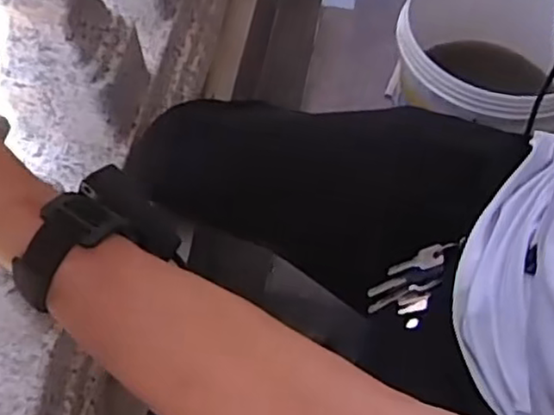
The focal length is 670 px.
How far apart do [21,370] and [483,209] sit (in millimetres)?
442

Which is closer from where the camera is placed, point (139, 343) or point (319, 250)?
point (139, 343)

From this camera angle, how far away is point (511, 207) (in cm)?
57.6

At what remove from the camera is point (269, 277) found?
26.76 inches

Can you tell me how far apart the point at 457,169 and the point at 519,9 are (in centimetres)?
44.8

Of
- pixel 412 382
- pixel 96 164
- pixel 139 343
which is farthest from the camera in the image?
pixel 96 164

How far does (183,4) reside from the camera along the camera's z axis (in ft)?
2.881

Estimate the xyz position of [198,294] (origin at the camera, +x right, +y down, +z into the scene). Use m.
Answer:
(-0.042, 0.047, 0.362)

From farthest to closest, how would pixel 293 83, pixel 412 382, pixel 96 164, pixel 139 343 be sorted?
pixel 293 83
pixel 96 164
pixel 412 382
pixel 139 343

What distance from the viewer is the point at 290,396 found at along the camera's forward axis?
1.037 feet

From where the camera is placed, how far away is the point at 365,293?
2.145 feet

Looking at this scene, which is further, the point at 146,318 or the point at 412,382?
the point at 412,382

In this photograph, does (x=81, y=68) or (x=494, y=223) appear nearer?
(x=494, y=223)

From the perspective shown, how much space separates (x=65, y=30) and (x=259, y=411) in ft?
1.561

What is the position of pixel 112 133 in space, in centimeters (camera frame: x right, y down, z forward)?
(-17.8, -8.1, 73.5)

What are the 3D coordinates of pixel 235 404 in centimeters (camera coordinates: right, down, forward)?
(-1.9, 9.2, 31.5)

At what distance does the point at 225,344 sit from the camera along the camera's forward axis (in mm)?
336

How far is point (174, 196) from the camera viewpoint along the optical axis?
705mm

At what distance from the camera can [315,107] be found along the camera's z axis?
1122 millimetres

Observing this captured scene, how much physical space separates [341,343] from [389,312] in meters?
0.055

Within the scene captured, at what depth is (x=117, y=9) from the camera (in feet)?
2.741

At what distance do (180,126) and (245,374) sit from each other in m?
0.425

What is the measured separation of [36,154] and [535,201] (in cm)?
51.4
